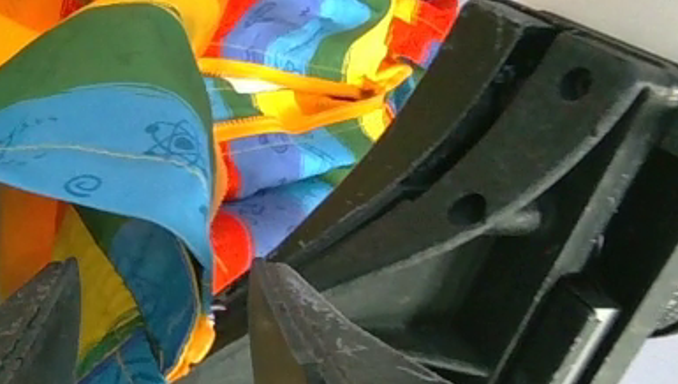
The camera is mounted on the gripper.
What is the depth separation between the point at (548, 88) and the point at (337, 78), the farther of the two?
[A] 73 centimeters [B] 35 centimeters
[B] 35 centimeters

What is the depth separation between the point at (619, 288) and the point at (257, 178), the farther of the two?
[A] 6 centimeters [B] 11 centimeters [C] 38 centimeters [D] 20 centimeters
[D] 20 centimeters

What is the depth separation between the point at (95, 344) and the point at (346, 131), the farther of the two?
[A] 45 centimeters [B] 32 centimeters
[B] 32 centimeters

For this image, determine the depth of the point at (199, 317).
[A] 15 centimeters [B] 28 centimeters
[A] 15 centimeters

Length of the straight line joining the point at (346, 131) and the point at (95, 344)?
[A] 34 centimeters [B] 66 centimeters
[A] 34 centimeters

